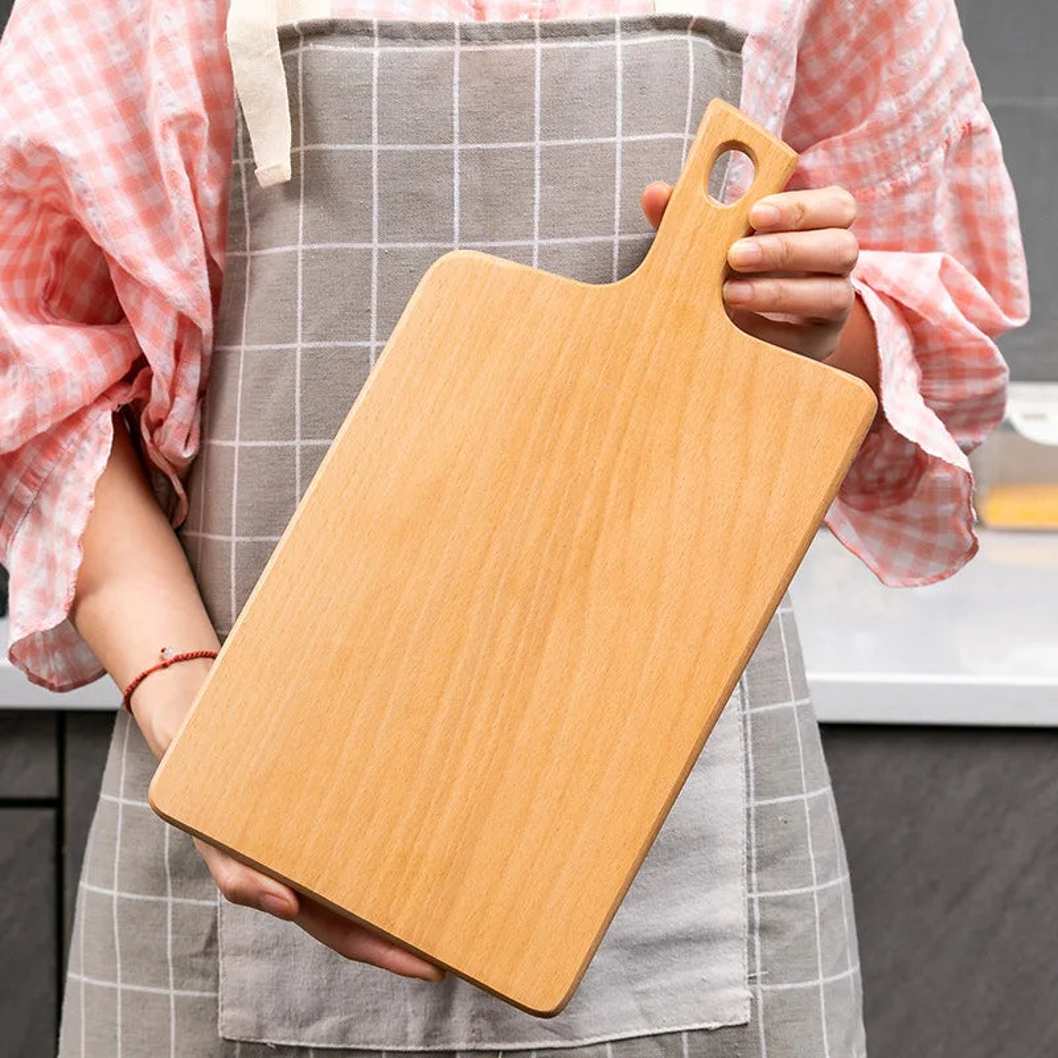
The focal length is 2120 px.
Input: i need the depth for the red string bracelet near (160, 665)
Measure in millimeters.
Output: ~975 mm.
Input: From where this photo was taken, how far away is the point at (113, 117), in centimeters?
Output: ~100.8 cm.
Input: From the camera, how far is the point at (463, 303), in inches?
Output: ~35.3 in.
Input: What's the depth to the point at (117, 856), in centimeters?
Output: ~105.8 cm.
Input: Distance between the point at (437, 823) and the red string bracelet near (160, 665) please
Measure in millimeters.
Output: ~176 mm.
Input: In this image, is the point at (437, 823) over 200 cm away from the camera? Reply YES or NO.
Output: NO.
